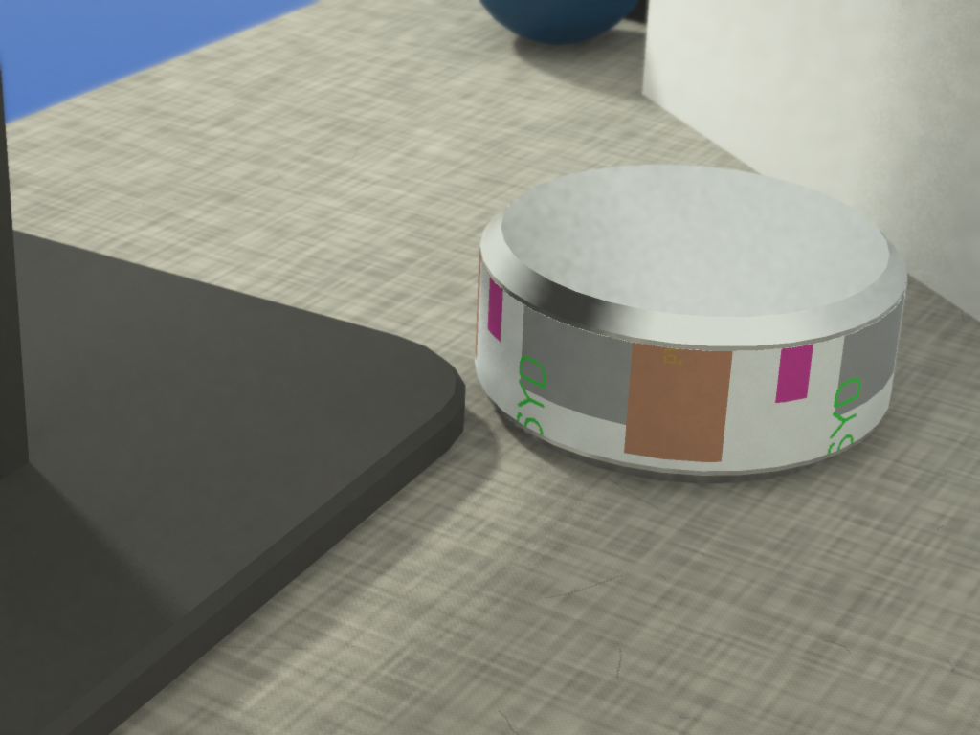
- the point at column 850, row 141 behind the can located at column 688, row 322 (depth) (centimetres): 12.3
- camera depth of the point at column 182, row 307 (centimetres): 42.8
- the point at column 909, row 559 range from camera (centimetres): 36.9
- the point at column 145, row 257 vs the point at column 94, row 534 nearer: point at column 94, row 534
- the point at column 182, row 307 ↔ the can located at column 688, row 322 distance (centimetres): 11.4
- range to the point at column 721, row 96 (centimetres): 55.1
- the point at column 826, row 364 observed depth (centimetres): 38.1
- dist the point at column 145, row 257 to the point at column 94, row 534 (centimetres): 13.9
